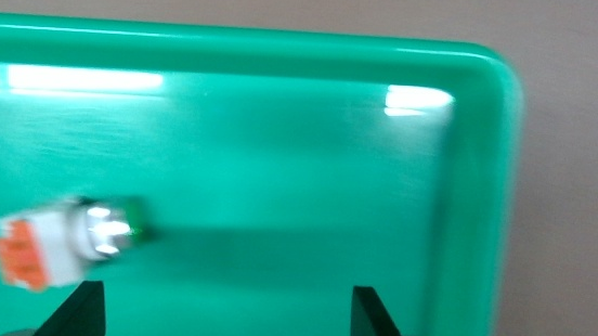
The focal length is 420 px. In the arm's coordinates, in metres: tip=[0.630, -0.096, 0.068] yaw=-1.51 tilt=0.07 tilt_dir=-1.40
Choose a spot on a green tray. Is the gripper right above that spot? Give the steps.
Green tray: at (231, 38)
Where the gripper would land: (227, 252)
Offset right in the picture ≈ 0.005 m
Offset up in the picture ≈ 0.111 m
Picture right, in the arm's axes = (cos(yaw), sin(yaw)) = (cos(-1.51), sin(-1.51)) = (0.061, -0.998)
Picture up, in the arm's axes = (-sin(yaw), cos(yaw)) = (0.998, 0.061)
Move = offset right · picture right + offset up · picture up = 0.005 · (0.061, -0.998) + 0.111 · (0.998, 0.061) = (0.111, 0.002) m
New position = tip + move = (0.630, -0.096) + (0.111, 0.002) = (0.741, -0.094) m
Distance to move = √(0.111² + 0.002²) = 0.111 m
Lined up (within 0.02 m)? 0.111 ≥ 0.02, so no
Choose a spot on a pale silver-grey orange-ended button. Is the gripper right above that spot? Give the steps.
Pale silver-grey orange-ended button: at (68, 244)
Where the gripper would land: (227, 252)
Offset right in the picture ≈ -0.074 m
Offset up in the picture ≈ 0.017 m
Picture right, in the arm's axes = (cos(yaw), sin(yaw)) = (cos(-1.51), sin(-1.51)) = (0.061, -0.998)
Picture up, in the arm's axes = (-sin(yaw), cos(yaw)) = (0.998, 0.061)
Move = offset right · picture right + offset up · picture up = -0.074 · (0.061, -0.998) + 0.017 · (0.998, 0.061) = (0.012, 0.075) m
New position = tip + move = (0.630, -0.096) + (0.012, 0.075) = (0.642, -0.021) m
Distance to move = √(0.012² + 0.075²) = 0.076 m
Lined up (within 0.02 m)? 0.076 ≥ 0.02, so no
